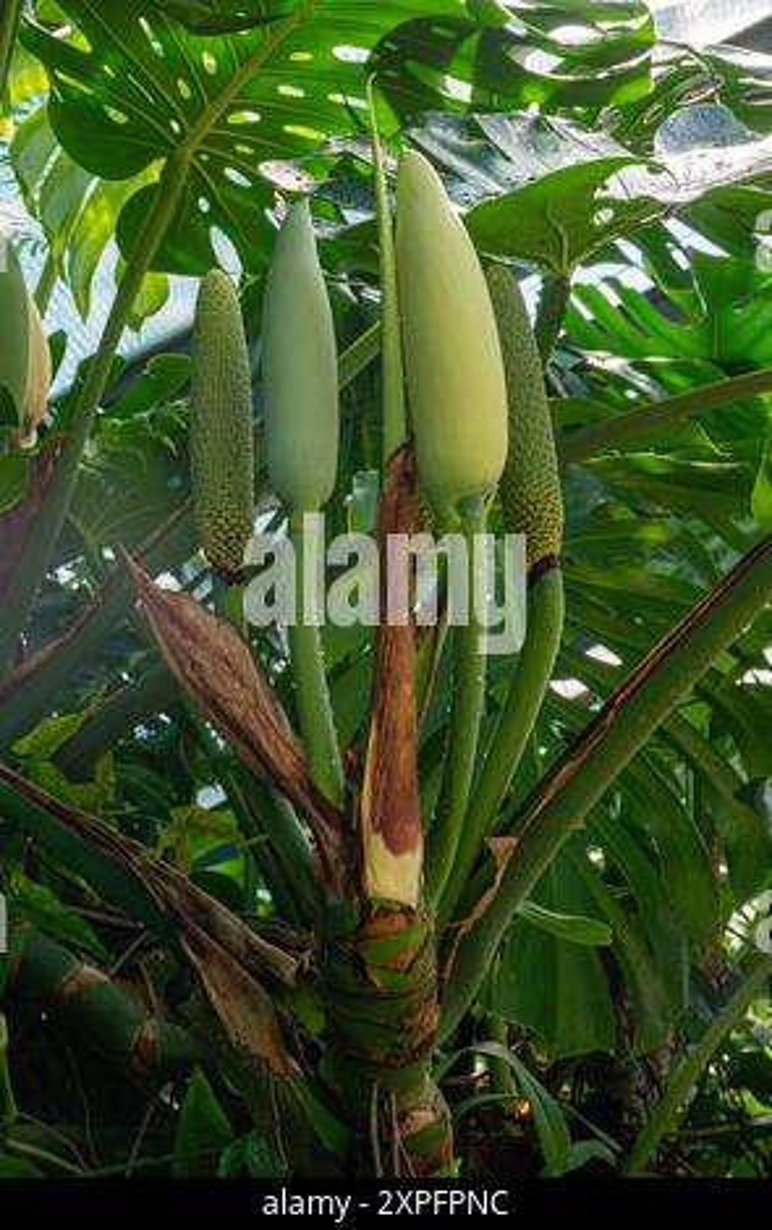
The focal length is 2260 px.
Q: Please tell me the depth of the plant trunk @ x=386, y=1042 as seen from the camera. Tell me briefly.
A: Somewhere near 1.61m.
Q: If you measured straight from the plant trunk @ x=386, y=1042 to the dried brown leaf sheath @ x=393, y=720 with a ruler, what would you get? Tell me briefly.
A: About 0.24m.
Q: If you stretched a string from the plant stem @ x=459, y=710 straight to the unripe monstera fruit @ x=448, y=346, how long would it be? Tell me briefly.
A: Straight line: 0.27m.
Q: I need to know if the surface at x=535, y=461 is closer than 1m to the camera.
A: No
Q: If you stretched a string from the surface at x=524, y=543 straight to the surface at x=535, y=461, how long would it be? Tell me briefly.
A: 0.06m
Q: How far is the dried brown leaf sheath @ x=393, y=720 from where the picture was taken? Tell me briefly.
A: Close to 1.56m.
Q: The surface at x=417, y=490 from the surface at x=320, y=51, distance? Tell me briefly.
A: Somewhere around 0.93m.
